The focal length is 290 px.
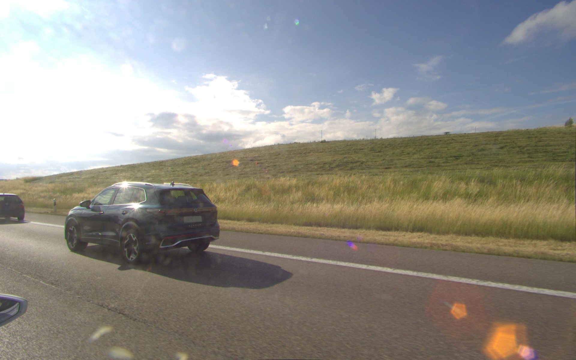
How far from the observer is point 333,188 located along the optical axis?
25684mm

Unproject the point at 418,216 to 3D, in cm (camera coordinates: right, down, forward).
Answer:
(515, 118, 1166)

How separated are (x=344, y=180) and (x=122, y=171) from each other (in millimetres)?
70535

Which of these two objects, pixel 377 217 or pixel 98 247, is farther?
pixel 377 217

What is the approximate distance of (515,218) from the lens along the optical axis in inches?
393

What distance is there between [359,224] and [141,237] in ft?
28.3

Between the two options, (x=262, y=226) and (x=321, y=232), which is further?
(x=262, y=226)

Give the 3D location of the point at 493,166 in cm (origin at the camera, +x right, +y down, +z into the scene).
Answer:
(2031, -186, 2919)

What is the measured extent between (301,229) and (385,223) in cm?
335

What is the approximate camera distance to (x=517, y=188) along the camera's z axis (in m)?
18.6

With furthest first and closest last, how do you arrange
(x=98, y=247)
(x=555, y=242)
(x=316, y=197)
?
(x=316, y=197), (x=555, y=242), (x=98, y=247)

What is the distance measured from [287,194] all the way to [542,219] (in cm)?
1731

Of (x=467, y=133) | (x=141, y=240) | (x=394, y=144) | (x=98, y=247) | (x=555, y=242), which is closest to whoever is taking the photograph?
(x=141, y=240)

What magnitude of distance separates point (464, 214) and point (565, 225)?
2.64 metres

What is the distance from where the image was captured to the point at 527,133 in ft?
174

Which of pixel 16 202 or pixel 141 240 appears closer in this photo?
pixel 141 240

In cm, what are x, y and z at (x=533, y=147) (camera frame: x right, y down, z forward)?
(3106, -467, 3731)

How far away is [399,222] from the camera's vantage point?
11.5 meters

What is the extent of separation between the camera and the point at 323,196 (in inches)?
870

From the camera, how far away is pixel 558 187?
63.1 ft

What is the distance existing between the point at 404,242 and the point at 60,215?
803 inches

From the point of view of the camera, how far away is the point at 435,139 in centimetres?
6199

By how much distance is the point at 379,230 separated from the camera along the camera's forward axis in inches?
451
